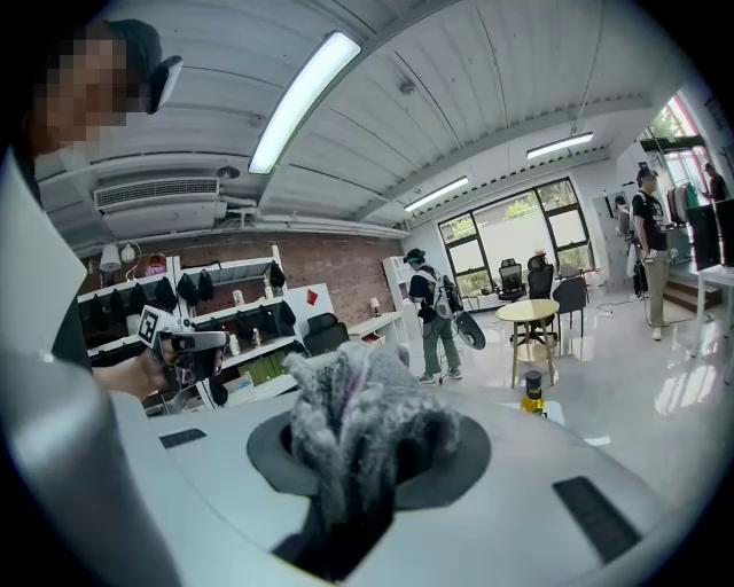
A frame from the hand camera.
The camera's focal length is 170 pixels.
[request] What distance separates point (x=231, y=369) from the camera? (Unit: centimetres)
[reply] approximately 162.1 cm
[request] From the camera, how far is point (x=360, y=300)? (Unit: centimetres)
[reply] approximately 352.1 cm
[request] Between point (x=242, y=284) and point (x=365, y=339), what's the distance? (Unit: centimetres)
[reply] approximately 193.3 cm
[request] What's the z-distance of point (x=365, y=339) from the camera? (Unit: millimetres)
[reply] approximately 2679 mm
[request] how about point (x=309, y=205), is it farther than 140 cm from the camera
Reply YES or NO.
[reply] YES
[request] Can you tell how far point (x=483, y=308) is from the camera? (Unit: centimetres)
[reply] approximately 403.5 cm
